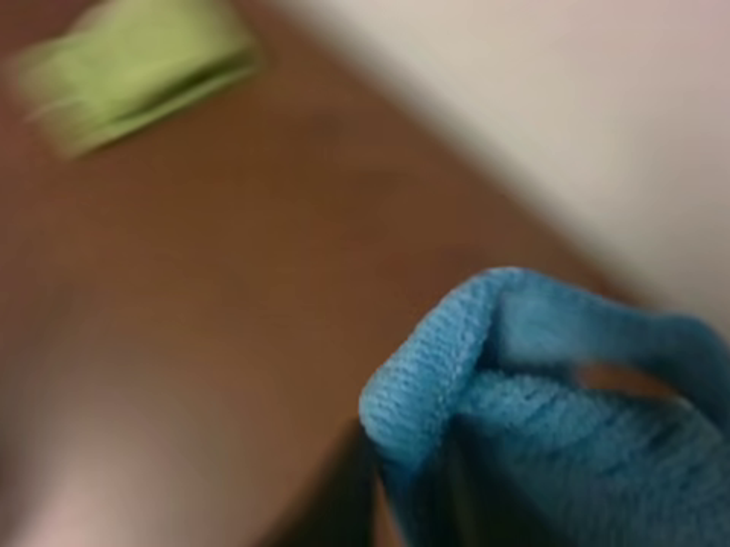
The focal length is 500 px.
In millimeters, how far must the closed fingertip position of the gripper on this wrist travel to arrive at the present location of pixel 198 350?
349

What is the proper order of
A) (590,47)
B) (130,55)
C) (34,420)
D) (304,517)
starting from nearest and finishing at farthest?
1. (304,517)
2. (590,47)
3. (34,420)
4. (130,55)

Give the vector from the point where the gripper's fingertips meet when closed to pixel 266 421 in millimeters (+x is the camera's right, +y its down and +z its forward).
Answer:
(-83, 82, 301)

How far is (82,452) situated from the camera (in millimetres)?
382

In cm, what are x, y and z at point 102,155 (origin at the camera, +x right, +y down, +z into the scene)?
(-23.8, -10.8, 46.8)

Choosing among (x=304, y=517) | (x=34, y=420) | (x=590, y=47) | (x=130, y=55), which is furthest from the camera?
(x=130, y=55)

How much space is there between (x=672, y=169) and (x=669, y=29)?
0.342 ft

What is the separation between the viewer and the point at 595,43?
1.116 feet

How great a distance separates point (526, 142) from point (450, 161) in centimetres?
7.8

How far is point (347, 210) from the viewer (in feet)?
1.524

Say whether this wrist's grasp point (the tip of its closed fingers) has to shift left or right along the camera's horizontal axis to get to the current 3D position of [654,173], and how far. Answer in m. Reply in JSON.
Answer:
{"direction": "right", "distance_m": 0.221}

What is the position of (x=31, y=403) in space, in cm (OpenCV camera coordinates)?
(-25.2, 9.9, 39.2)

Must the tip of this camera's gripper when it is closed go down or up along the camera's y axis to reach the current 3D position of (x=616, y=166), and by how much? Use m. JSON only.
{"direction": "up", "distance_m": 0.123}

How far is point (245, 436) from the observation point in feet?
1.282

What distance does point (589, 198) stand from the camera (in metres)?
0.436

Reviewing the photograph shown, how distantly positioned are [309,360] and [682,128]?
0.333 m

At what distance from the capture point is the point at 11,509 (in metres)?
0.367

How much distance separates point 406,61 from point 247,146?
182 mm

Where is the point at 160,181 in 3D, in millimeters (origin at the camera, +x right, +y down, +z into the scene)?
(-185, -84, 463)

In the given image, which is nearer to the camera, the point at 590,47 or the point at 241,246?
the point at 590,47

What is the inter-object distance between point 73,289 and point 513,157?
409 millimetres

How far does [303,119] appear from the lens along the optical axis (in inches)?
19.56

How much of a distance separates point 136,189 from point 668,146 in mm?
444

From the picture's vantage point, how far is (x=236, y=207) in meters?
0.459

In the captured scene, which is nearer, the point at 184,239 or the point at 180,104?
the point at 184,239

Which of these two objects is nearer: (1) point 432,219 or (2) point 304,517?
(2) point 304,517

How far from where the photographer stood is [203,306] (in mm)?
425
